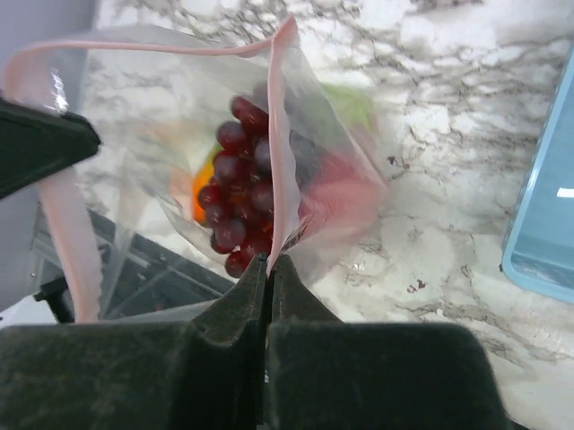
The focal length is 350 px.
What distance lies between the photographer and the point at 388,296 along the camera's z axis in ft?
1.267

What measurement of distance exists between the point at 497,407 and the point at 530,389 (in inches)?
15.81

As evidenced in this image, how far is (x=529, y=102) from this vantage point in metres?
0.325

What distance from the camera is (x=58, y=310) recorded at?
39.1 cm

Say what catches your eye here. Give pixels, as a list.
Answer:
- zipper [280,134]

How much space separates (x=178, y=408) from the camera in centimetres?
3.5

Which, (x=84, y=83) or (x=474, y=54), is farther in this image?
(x=84, y=83)

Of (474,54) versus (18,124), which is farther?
(474,54)

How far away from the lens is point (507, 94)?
33.2cm

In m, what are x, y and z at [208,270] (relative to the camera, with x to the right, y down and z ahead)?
(-0.113, 0.074, 0.487)

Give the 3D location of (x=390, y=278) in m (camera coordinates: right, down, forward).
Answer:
(0.110, 0.066, 0.384)

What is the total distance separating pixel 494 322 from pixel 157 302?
441 mm

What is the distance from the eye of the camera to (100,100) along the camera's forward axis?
1.845 ft

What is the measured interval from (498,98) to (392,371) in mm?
382

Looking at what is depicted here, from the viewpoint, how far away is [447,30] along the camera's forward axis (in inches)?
13.81

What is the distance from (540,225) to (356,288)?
0.624 feet

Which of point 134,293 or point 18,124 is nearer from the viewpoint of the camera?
point 18,124

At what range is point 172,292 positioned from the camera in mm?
515
